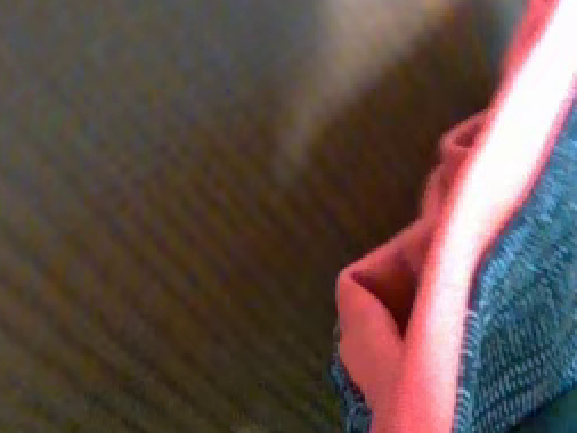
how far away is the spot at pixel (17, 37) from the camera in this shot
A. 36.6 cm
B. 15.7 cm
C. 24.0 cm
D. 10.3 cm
D.

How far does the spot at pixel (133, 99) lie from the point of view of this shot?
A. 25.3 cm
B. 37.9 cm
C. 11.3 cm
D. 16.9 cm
C.

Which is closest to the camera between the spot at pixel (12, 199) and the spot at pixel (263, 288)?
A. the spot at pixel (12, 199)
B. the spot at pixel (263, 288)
A.

